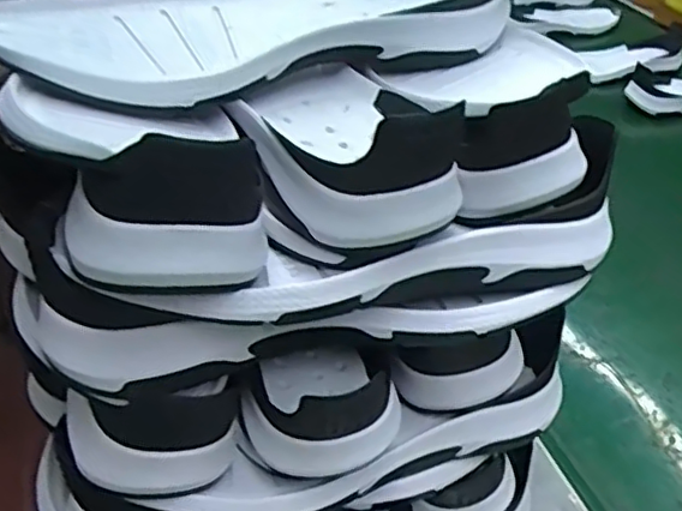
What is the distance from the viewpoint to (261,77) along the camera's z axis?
0.349m

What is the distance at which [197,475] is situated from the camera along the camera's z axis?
0.344 m

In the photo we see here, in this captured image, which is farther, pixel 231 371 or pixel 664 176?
pixel 664 176

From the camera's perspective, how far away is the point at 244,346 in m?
0.325

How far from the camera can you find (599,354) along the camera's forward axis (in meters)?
0.667

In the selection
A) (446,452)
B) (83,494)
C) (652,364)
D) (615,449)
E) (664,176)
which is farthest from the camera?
(664,176)

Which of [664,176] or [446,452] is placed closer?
[446,452]

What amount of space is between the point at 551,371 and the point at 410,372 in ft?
0.291

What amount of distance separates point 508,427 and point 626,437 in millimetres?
250

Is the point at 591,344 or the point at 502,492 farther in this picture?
the point at 591,344

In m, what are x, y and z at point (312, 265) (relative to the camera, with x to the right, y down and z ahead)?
(-0.012, 0.004, 0.330)

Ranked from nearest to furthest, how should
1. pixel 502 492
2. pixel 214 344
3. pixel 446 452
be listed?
pixel 214 344
pixel 446 452
pixel 502 492

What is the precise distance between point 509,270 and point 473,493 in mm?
164

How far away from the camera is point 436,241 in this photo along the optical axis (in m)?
0.315

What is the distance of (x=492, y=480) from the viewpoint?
0.440 m

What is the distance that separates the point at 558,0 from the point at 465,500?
4.127ft

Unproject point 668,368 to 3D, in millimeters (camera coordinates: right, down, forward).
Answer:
(305, 106, 657)

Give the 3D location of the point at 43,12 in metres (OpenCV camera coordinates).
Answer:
(-0.137, -0.114, 0.350)

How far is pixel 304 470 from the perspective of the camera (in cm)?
34.9

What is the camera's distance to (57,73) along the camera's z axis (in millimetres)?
312

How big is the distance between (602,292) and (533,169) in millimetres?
479

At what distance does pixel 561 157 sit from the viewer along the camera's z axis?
0.327 metres

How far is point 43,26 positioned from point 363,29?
148 mm
